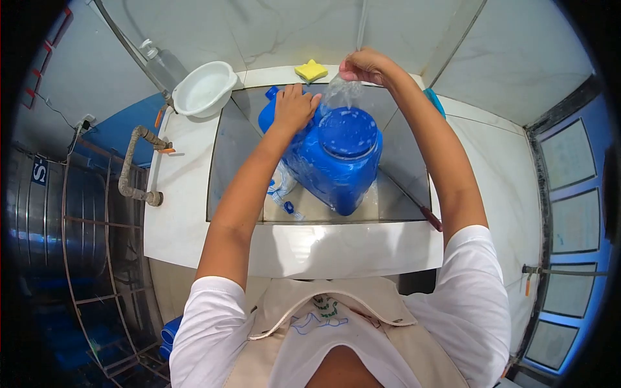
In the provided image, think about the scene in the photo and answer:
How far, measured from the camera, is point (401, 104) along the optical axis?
270 mm

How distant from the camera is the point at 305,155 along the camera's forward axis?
45.4 centimetres

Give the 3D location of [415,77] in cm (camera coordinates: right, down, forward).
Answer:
(35.6, -41.2, 55.2)

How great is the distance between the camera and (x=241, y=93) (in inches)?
21.87

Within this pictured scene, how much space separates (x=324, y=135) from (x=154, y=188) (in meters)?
0.543

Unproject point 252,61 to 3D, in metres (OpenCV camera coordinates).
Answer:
(-0.196, -0.413, 0.502)

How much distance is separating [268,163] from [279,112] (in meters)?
0.127

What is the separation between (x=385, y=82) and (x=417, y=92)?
2.35 inches

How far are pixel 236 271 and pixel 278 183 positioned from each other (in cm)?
67.6

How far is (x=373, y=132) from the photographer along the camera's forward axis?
37.0 cm

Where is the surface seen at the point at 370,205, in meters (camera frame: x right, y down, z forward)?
(0.248, 0.055, 0.869)

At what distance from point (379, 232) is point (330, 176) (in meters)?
0.175

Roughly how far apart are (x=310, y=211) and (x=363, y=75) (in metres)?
0.642

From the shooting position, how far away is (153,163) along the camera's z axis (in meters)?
0.495

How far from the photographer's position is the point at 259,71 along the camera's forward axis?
545 millimetres

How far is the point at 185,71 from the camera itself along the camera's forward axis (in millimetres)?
460

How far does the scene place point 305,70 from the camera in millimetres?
508

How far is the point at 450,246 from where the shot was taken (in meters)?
0.195
